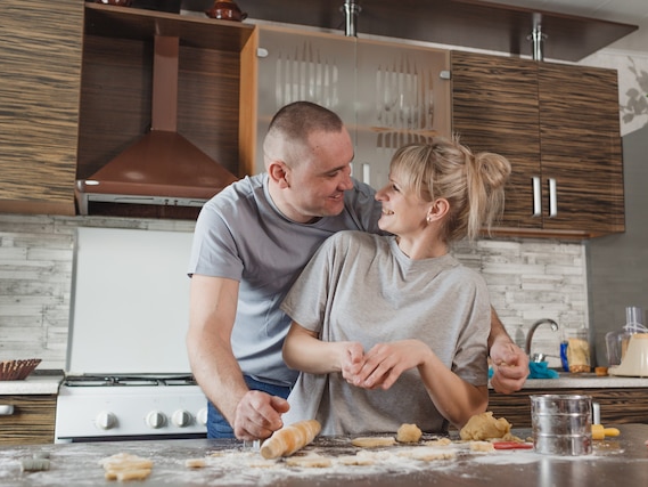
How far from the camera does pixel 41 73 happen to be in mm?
2822

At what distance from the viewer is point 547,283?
3.78m

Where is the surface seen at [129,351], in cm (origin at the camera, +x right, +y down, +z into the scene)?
(-83, 46, 312)

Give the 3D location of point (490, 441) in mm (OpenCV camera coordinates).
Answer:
(309, 369, 1375)

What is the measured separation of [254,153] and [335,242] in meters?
1.37

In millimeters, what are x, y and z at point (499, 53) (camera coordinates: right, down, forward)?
(912, -989, 3843)

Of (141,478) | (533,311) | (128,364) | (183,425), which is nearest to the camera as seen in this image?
(141,478)

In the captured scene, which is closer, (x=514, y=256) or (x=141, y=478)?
(x=141, y=478)

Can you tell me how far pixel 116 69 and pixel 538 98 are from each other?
6.41 feet

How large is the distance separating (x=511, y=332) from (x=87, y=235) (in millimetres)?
2077

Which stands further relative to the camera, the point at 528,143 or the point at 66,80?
the point at 528,143

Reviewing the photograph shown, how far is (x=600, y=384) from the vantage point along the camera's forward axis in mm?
3025

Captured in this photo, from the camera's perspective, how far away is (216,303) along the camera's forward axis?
1702mm

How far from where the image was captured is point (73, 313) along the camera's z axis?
3.09 m

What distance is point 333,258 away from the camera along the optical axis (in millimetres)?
1687

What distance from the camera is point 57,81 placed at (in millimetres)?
2836

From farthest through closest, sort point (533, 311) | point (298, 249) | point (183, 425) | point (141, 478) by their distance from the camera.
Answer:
point (533, 311), point (183, 425), point (298, 249), point (141, 478)

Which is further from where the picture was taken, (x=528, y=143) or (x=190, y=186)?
(x=528, y=143)

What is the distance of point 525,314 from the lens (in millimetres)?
3715

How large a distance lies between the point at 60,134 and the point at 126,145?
438mm

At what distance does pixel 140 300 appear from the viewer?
3.17 meters

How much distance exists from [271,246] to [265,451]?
2.60ft

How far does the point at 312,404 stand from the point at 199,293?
1.22 ft
